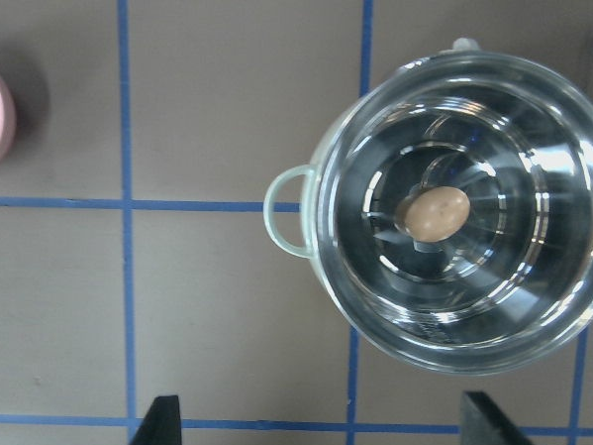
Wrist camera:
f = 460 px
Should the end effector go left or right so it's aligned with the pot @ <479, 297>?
right
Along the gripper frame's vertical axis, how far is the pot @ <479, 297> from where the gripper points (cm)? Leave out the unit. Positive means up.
-2.6
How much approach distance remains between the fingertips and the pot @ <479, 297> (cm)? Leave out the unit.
26.9
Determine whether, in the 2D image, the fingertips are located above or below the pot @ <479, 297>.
below
